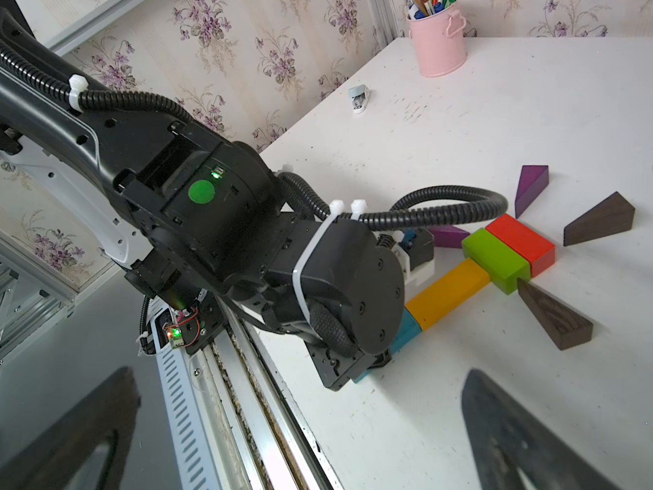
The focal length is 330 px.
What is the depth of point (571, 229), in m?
0.337
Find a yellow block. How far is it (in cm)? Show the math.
Pixel: (440, 298)
Endpoints: (414, 318), (481, 267)
Span in pixels = √((481 - 414)² + (318 - 267)²) = 84 px
Actual span ≈ 9.0 cm
Distance from the camera = focal length · actual span / span in pixels = 330 · 9.0 / 84 = 35.4 cm
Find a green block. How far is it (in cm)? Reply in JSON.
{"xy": [508, 268], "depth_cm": 33.2}
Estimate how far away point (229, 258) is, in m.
0.201
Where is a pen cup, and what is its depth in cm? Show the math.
Pixel: (436, 31)
Endpoints: (434, 14), (450, 71)
Span in pixels = √((450 - 434)² + (71 - 14)²) = 59 px
Actual span ≈ 11.0 cm
Distance from the camera = focal length · actual span / span in pixels = 330 · 11.0 / 59 = 61.5 cm
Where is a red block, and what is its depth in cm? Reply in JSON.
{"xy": [508, 229], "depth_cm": 35.8}
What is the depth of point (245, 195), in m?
0.202
